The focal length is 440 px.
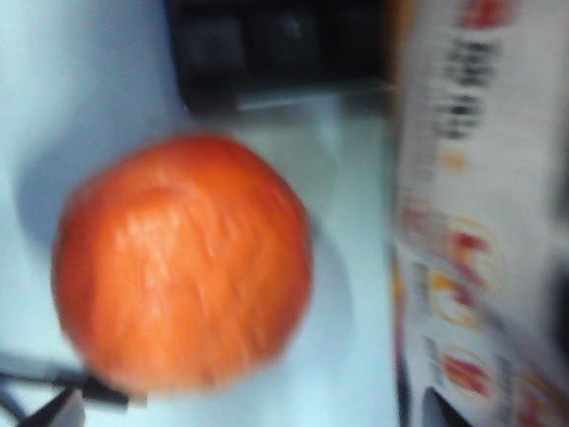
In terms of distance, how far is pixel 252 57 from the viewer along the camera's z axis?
140 millimetres

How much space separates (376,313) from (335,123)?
0.274ft

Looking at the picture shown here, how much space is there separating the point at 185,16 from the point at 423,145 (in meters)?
0.079

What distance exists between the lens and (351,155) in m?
0.181

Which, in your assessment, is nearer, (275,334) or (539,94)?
(539,94)

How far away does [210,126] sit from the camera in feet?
0.548

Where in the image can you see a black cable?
(31, 373)

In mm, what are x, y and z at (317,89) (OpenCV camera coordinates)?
(11, -42, 152)

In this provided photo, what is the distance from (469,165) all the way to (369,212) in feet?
0.304

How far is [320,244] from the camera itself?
0.183 metres

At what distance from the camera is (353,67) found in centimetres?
14.9

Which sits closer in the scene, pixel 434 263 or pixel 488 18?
pixel 488 18

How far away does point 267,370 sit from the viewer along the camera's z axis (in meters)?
0.184

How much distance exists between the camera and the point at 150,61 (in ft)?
0.527

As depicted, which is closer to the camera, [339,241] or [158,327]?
[158,327]

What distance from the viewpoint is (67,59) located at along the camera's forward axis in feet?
0.507

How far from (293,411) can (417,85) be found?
0.145 meters

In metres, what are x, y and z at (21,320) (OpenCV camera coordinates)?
(-0.094, 0.038, 0.161)
